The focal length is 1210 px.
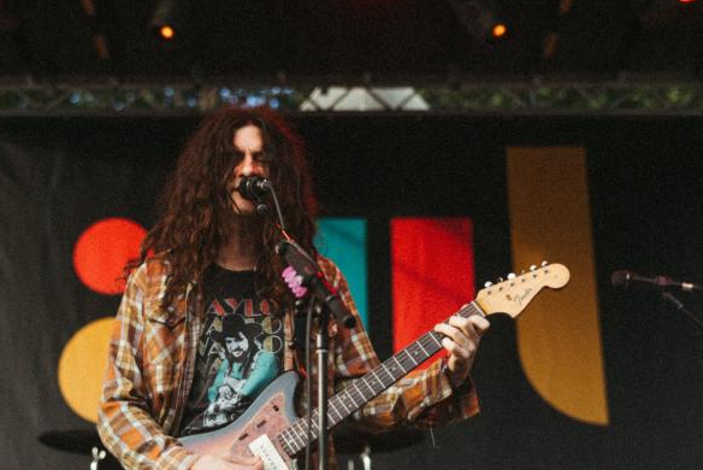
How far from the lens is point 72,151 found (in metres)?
8.21

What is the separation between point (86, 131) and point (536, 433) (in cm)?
361

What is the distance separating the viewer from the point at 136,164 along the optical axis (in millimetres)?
8190

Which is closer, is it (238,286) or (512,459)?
(238,286)

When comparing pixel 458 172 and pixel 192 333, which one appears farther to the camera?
pixel 458 172

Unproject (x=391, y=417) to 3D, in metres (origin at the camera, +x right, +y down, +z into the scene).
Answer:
(0.11, 0.52, 3.49)

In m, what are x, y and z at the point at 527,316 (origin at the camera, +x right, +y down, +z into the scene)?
(1.15, 0.53, 8.00)

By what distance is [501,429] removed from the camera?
307 inches

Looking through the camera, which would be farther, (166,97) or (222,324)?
(166,97)

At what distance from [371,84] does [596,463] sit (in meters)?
2.87

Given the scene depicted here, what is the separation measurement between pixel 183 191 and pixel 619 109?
512 centimetres

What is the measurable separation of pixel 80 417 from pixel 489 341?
8.79ft

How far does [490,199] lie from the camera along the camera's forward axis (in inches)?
324

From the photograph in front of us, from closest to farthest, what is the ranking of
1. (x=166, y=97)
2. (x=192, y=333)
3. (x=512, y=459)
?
(x=192, y=333)
(x=512, y=459)
(x=166, y=97)

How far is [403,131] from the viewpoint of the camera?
8.34m

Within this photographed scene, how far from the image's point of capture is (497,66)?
8.20 m

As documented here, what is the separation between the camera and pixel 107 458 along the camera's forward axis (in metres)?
5.76

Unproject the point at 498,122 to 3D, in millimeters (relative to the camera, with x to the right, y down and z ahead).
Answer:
(1008, -771, 8368)

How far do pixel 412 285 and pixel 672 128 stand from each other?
212 cm

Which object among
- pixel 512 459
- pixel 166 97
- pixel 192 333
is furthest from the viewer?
pixel 166 97

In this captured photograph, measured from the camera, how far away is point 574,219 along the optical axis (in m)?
8.21

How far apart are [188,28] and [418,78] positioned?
200cm

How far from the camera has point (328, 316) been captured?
9.96ft
